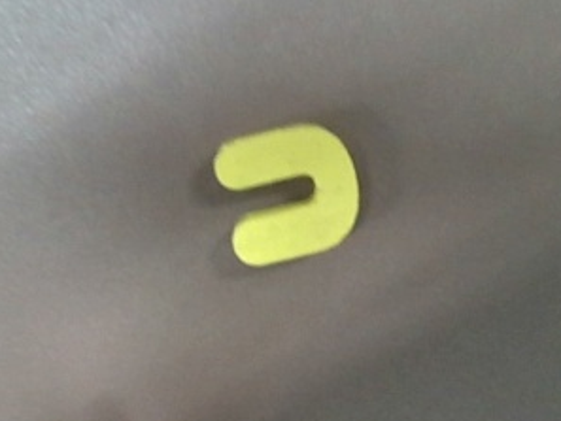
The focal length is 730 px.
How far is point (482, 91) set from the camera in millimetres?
140

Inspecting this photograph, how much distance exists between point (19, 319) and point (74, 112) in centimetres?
4.3

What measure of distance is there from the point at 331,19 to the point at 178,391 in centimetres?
7.8

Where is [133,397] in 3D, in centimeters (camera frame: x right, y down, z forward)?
(-3.0, 3.8, 14.6)

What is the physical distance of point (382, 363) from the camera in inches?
5.83

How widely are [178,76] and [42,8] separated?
27mm

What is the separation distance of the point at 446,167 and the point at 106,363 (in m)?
0.077

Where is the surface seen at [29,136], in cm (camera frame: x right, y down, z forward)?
(-4.7, -1.4, 13.5)

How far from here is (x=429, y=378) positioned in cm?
14.9

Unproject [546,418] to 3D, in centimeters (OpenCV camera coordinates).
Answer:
(5.5, 4.3, 15.3)

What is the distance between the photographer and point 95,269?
0.461 ft

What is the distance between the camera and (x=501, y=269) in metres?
0.146

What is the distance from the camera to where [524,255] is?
0.480 ft

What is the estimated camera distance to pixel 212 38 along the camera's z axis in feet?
0.443

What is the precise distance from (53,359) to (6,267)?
0.069 ft

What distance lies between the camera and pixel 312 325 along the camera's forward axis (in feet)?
0.478

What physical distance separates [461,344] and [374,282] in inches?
0.88

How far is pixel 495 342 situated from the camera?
0.149 meters
